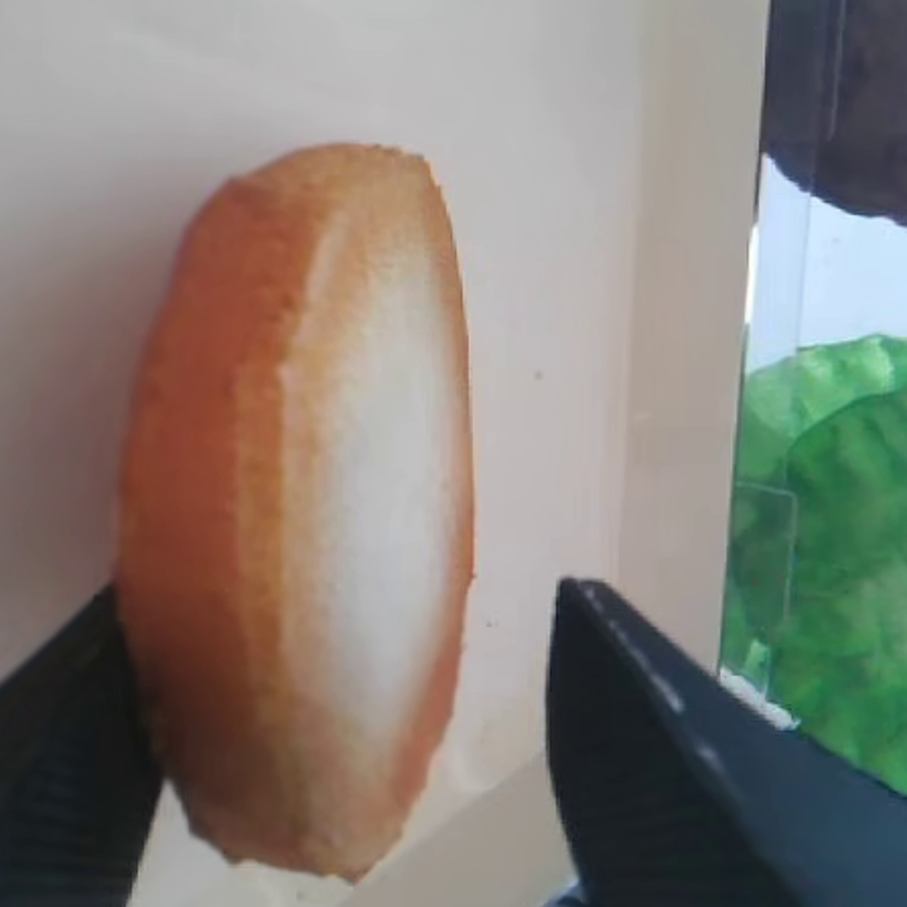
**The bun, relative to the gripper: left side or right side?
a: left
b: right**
a: left

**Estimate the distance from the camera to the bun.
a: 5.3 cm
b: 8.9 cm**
b: 8.9 cm

